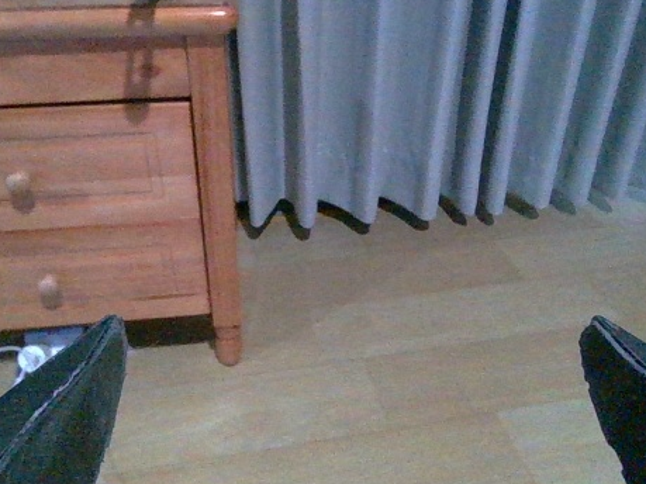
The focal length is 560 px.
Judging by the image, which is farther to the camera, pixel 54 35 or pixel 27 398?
pixel 54 35

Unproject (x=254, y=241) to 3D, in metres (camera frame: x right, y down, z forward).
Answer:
(-0.142, -0.002, 1.149)

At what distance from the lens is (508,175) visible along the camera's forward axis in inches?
44.38

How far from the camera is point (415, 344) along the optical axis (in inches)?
36.31

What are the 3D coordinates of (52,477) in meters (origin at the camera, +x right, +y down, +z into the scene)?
(-0.038, 0.033, 0.078)

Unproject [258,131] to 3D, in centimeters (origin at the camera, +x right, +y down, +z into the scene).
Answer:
(-10.9, -18.5, 92.9)

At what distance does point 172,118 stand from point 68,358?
553 millimetres

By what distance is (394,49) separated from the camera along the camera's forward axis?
0.939 metres

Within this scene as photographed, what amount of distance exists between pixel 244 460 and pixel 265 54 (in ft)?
1.959

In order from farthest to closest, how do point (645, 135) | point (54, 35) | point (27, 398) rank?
point (645, 135), point (54, 35), point (27, 398)

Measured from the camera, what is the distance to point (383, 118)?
100.7 cm

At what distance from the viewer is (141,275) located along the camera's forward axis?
0.697 meters

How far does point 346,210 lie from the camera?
1.120 m

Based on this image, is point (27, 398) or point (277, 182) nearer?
point (27, 398)

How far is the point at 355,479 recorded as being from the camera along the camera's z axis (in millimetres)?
707

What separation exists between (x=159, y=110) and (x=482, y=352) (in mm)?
624

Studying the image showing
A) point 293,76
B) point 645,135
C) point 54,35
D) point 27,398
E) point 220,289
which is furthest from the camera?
point 645,135

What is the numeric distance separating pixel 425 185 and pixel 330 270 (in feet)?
0.799

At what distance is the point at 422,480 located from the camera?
2.332ft

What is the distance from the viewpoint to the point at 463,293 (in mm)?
1033

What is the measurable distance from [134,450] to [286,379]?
23.1cm

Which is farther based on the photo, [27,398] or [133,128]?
[133,128]

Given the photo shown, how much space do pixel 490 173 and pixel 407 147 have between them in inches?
7.10
